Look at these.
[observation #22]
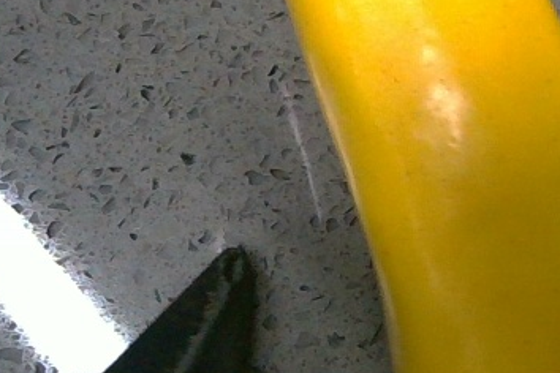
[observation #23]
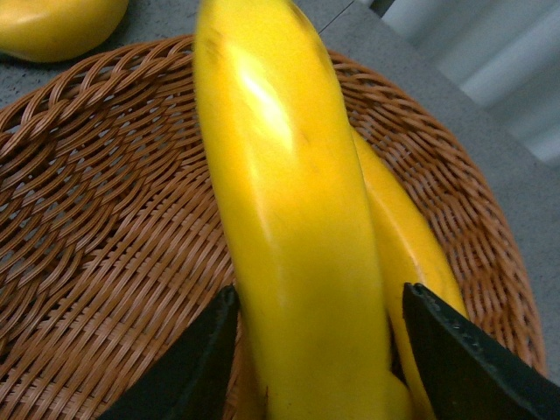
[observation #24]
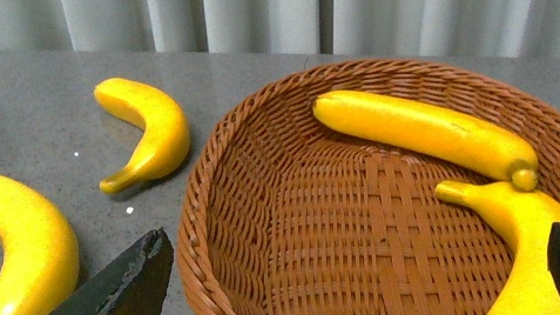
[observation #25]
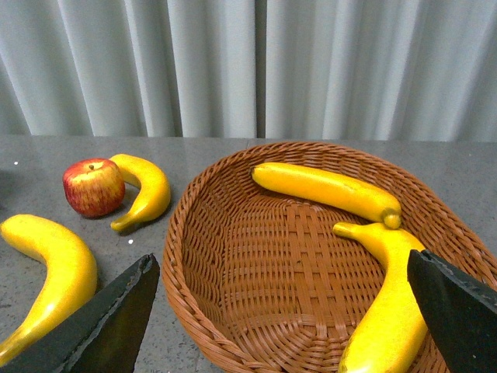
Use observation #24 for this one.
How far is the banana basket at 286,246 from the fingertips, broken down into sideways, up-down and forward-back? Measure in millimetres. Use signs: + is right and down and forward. -23, 146, 151
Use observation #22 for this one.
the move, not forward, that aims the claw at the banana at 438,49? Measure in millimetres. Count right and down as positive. 2, -39
